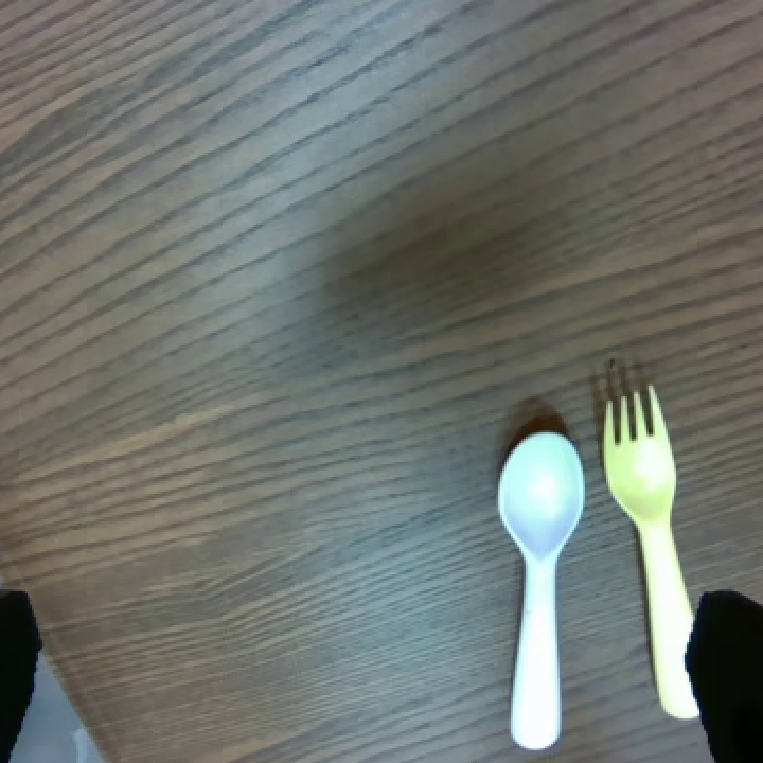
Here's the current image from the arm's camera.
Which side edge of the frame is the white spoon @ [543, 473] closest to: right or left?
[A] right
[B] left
[A]

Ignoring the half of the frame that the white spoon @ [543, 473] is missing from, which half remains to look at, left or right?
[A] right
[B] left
[A]

